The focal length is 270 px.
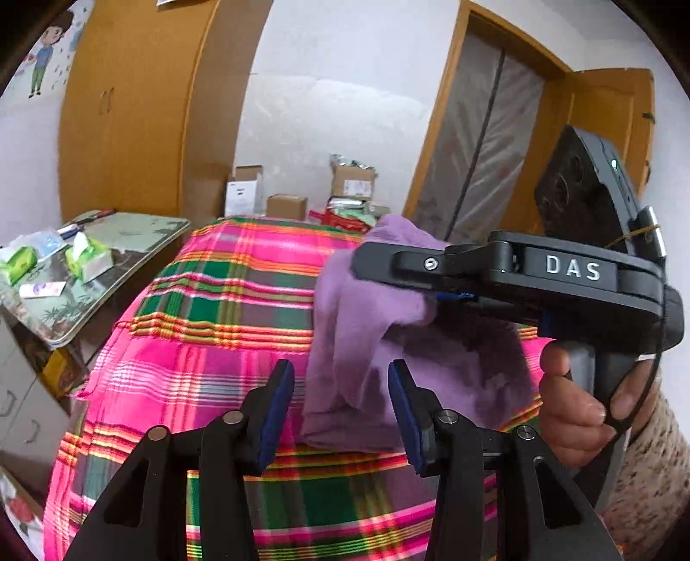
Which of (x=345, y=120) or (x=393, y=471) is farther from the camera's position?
(x=345, y=120)

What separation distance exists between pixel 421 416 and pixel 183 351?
226 millimetres

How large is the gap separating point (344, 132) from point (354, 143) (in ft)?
0.255

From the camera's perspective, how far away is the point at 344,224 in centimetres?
114.3

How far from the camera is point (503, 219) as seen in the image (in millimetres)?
1662

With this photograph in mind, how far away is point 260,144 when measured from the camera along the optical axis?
116.3cm

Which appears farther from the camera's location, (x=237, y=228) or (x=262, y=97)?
(x=262, y=97)

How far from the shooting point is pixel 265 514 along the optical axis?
0.128m

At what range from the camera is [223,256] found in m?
0.350

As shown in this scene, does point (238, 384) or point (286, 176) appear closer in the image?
point (238, 384)

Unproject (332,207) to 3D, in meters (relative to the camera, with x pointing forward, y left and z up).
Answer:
(1.177, 0.051, 0.408)

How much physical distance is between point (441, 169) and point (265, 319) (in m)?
1.641

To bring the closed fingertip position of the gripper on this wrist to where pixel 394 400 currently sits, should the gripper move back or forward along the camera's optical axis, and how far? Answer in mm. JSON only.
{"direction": "back", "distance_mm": 30}

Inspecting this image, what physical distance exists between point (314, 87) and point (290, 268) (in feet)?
3.818

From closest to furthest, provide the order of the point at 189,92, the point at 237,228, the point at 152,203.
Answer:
1. the point at 237,228
2. the point at 189,92
3. the point at 152,203

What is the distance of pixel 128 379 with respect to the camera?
6.60 inches

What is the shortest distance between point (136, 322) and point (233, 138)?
48.50 inches

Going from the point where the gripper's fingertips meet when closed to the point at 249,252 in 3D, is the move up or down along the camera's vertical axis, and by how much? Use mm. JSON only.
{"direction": "up", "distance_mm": 100}

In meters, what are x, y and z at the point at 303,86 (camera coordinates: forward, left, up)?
(0.997, 0.198, 1.029)

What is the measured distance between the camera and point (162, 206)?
0.764 meters

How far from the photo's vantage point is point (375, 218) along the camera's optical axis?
1156mm

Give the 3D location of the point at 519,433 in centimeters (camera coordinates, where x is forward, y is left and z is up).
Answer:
(6.2, -5.5, -4.3)

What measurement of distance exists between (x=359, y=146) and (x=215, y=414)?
1.331 metres

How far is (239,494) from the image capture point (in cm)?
4.7

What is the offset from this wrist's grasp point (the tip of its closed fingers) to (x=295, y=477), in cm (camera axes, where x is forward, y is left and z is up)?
(2.6, 3.4, -9.5)

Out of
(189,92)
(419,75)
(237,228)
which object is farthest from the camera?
(419,75)

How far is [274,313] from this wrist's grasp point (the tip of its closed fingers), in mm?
184
